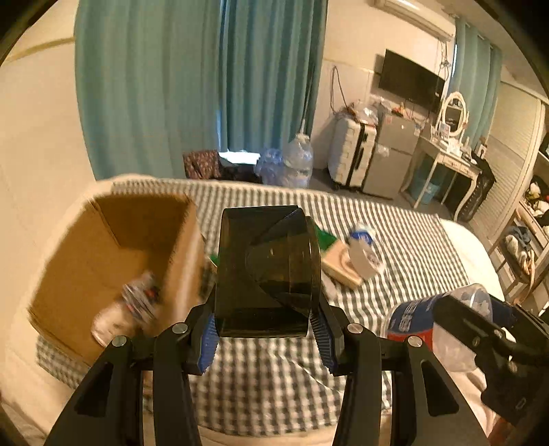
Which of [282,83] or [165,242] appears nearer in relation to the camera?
[165,242]

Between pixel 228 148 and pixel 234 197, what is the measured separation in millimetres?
1725

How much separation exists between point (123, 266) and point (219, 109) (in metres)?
1.863

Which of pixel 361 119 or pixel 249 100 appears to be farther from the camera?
pixel 249 100

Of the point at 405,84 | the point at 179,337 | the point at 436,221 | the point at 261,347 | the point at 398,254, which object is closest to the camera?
the point at 179,337

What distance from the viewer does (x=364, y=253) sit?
14.19 inches

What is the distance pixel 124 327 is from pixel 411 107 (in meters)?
2.386

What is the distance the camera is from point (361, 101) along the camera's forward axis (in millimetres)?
1487

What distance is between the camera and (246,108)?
1.754 metres

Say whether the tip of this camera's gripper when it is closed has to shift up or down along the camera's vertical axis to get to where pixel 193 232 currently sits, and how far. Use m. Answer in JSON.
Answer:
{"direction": "up", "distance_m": 0.035}

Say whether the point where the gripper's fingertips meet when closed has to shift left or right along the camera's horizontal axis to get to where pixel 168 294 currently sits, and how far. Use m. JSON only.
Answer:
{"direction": "left", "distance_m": 0.105}

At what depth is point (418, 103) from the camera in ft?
4.321

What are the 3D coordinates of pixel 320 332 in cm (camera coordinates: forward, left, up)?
(8.7, -2.5, -4.5)

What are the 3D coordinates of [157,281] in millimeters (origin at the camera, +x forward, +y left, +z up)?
(337, 197, -87)

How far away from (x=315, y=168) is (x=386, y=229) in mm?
1640

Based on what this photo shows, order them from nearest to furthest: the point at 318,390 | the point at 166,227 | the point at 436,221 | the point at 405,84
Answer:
the point at 318,390
the point at 166,227
the point at 436,221
the point at 405,84

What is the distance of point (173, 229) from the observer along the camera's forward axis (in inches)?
13.46

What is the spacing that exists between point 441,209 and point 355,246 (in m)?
2.328

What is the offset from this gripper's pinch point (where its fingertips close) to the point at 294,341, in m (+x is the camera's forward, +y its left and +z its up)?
(0.173, -0.044, -0.139)

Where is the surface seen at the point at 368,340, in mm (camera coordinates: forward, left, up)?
(67, -39, -41)

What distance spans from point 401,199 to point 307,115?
48.96 inches

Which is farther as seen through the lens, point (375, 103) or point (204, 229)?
point (375, 103)

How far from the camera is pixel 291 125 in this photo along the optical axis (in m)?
1.833

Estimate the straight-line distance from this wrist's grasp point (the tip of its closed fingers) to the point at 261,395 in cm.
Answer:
22.3

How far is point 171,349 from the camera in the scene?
2.47 inches

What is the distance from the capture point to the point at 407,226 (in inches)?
20.20

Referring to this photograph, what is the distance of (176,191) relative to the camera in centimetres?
52.5
